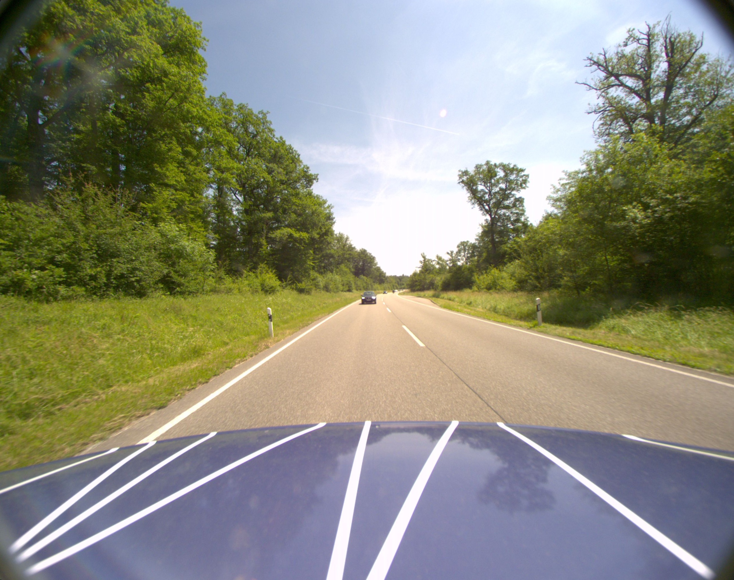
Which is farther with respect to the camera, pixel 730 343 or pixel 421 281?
pixel 421 281

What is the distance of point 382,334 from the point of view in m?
9.55

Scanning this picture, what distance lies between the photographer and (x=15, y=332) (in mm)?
5962

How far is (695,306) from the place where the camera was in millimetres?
9229

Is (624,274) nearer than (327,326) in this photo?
No

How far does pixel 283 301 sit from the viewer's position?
2341cm

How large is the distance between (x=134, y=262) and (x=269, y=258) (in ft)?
76.9

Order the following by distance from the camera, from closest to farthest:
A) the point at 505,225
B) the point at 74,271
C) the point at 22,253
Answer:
the point at 22,253 → the point at 74,271 → the point at 505,225

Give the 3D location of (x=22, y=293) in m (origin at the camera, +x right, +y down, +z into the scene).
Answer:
(-10.49, 0.02, 7.81)

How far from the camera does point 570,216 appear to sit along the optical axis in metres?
13.9

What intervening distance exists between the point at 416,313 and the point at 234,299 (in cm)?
1268

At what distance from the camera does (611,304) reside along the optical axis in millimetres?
12132

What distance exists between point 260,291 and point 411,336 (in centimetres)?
1877

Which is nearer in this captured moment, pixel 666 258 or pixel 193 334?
pixel 193 334

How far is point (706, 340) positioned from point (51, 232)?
19686 millimetres

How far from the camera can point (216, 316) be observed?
12.6 metres

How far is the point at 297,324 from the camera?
1358 centimetres

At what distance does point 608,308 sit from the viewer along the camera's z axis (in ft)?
37.2

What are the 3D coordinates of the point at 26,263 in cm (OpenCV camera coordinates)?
(-1064, -92, 802)

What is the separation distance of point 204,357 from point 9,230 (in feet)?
26.0

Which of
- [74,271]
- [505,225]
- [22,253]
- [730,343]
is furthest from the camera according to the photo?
[505,225]

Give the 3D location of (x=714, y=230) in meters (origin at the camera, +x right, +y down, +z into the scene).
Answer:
(13.94, -2.52, 10.40)

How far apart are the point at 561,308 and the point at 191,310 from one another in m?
18.4
